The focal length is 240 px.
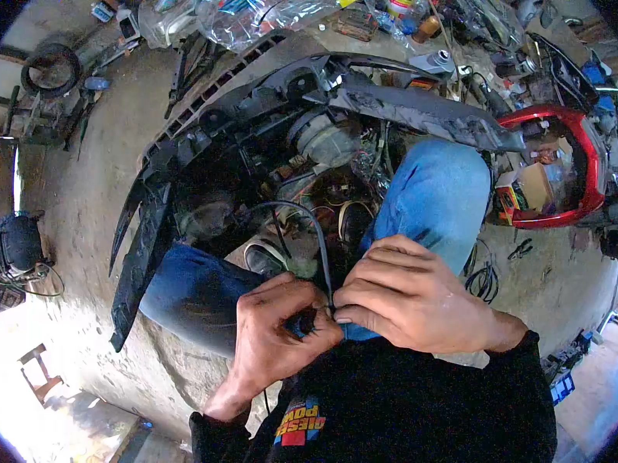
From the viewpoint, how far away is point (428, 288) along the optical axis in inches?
6.16

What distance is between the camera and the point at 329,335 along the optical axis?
18.8 cm

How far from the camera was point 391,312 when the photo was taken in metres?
0.160

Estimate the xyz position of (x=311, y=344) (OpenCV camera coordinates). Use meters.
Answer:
(0.002, 0.097, 0.186)

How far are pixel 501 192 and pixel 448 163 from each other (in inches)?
24.73

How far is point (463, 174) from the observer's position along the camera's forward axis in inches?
7.95

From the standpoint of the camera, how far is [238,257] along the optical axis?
0.688 meters

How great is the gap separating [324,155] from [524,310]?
1197mm

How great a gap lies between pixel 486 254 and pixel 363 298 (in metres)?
0.737

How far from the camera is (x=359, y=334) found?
0.235 metres

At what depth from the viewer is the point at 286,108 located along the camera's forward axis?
0.185 metres

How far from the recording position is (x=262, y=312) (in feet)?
0.608

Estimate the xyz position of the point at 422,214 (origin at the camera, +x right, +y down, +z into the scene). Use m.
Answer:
(0.130, -0.020, 0.250)

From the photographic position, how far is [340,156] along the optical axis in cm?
21.8

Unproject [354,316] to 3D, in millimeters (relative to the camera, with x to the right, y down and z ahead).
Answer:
(40, 75, 196)

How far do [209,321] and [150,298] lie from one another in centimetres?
9.1
